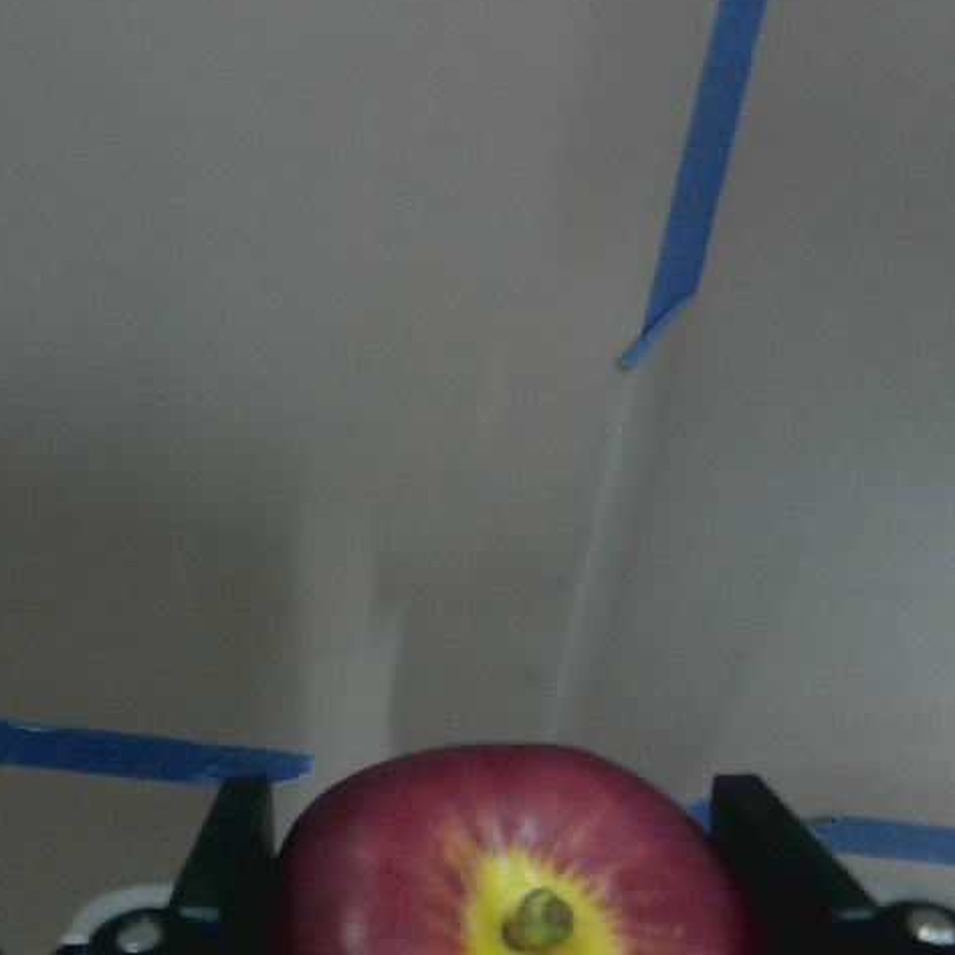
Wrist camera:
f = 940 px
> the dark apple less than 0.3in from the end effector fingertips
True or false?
false
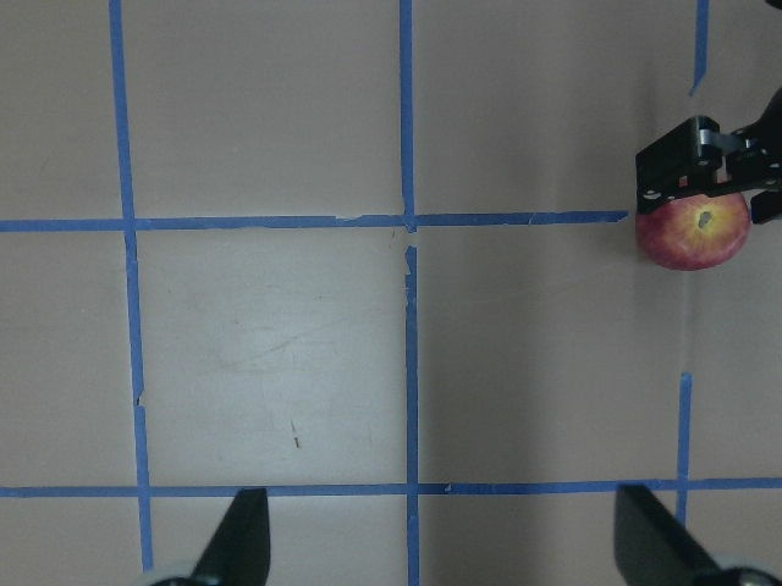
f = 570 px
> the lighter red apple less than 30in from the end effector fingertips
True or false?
true
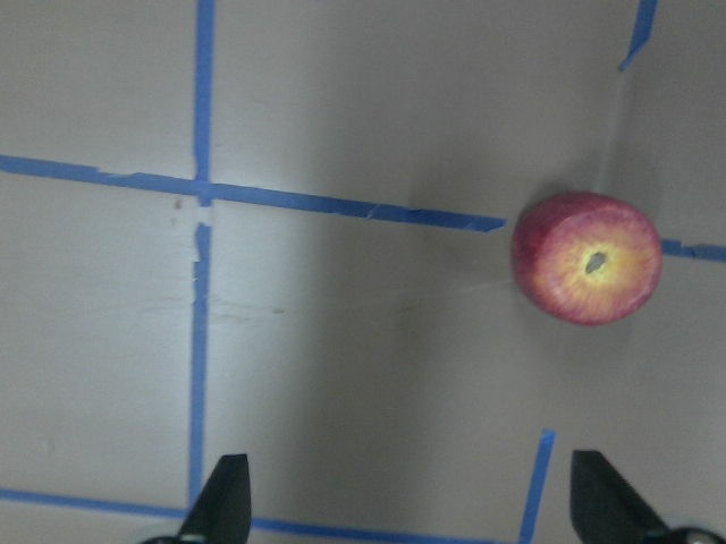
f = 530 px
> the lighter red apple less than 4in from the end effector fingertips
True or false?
false
